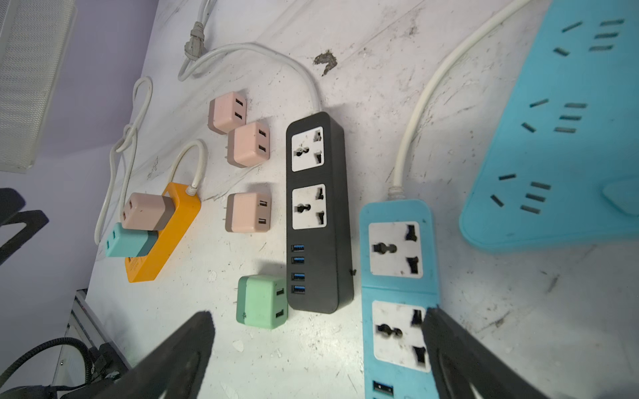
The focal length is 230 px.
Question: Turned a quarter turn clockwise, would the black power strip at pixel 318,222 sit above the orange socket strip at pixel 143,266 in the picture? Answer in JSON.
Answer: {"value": "no"}

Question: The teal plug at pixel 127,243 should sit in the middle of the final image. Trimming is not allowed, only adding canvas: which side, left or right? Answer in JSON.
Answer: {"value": "left"}

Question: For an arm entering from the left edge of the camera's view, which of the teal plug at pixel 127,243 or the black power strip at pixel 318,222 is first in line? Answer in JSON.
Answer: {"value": "the teal plug"}

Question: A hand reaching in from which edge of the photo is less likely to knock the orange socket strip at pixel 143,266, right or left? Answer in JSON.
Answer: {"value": "right"}

